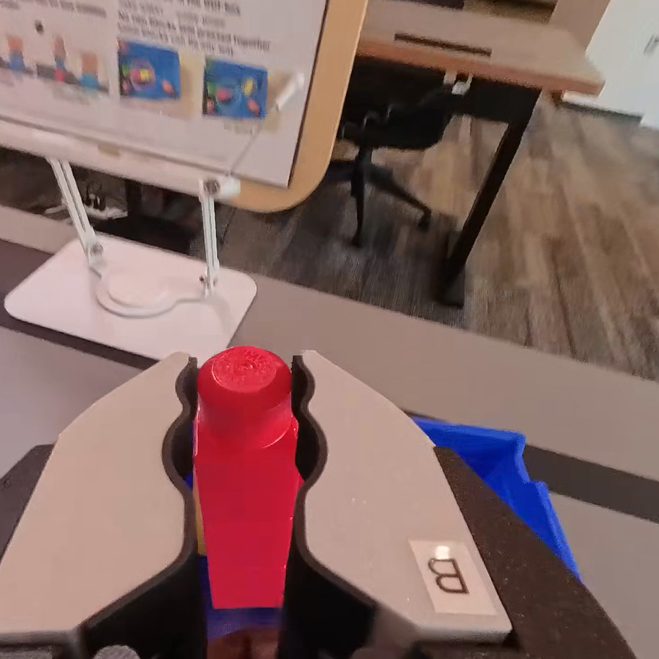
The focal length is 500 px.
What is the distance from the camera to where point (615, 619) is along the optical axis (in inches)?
13.72

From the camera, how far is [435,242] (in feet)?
7.54

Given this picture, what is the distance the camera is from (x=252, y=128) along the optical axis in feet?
1.21

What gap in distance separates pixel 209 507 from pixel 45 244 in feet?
1.69

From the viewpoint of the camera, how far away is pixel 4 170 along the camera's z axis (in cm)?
210.0

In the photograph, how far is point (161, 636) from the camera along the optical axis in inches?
2.55

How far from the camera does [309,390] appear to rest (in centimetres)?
11.2

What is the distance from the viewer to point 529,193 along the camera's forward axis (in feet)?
9.46

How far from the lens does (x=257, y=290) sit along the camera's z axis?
0.56 metres

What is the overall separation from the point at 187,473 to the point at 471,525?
0.06 m

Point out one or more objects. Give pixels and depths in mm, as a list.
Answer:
- red one-stud mega block [246, 478]: 144 mm

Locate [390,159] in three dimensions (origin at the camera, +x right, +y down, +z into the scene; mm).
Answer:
(285, -905, 2953)

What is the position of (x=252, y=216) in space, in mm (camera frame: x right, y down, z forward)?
(-360, -470, 2183)
